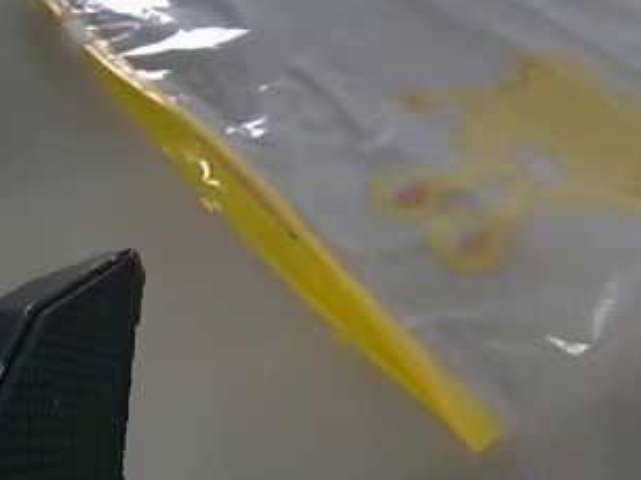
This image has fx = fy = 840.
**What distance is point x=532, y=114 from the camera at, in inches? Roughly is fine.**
9

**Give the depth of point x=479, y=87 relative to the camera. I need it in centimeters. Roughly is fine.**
24

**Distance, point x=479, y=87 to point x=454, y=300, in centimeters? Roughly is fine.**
8

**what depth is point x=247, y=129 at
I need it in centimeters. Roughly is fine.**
23

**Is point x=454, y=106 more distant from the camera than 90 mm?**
Yep

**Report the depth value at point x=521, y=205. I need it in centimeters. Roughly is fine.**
21

